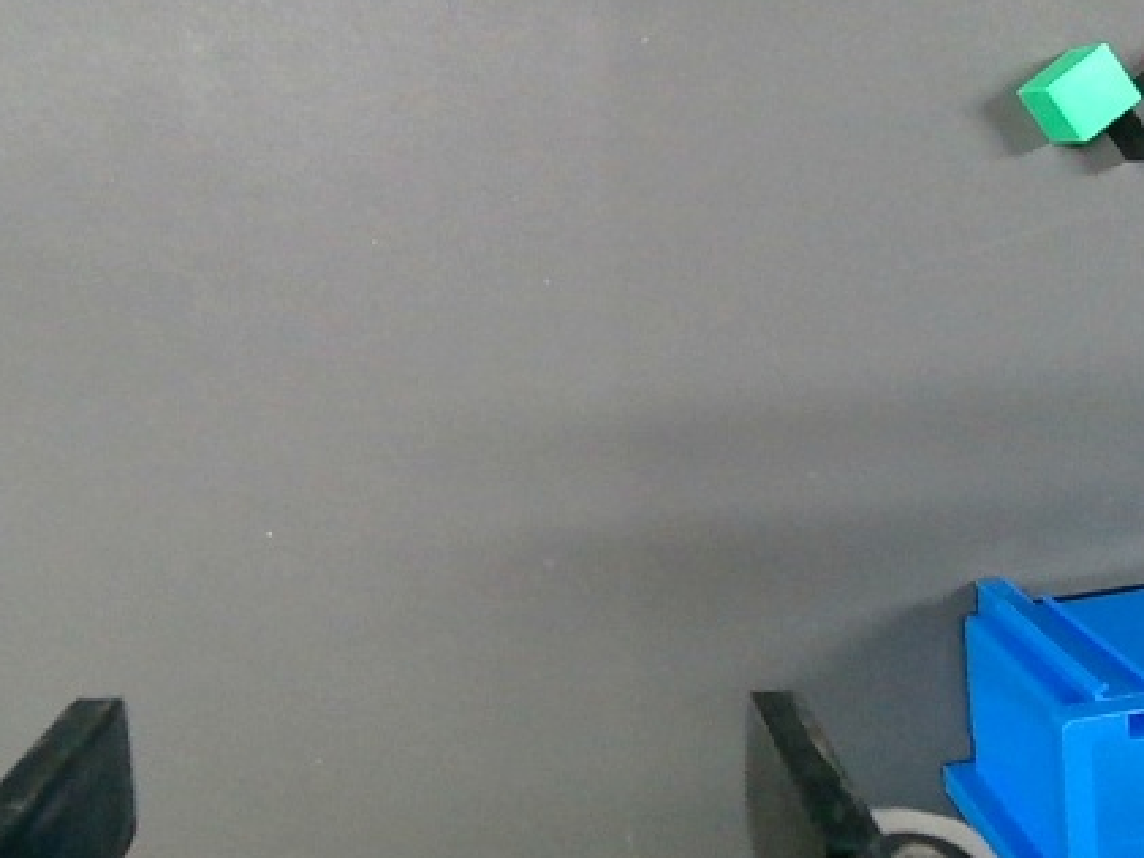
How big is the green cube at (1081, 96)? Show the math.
Physical size ≈ 4.3 cm
Edge pixels: (1056, 60), (1104, 128)
Size in the image = √((1104 - 1056)² + (128 - 60)²) = 83 px
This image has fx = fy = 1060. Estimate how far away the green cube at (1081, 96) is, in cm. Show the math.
Depth = focal length · physical size / size in the image = 1060 · 4.3 / 83 = 54.9 cm
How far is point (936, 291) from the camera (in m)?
0.57
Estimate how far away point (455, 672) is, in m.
0.61
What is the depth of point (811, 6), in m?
0.55
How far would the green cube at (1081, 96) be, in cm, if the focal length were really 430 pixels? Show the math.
Depth = focal length · physical size / size in the image = 430 · 4.3 / 83 = 22.3 cm
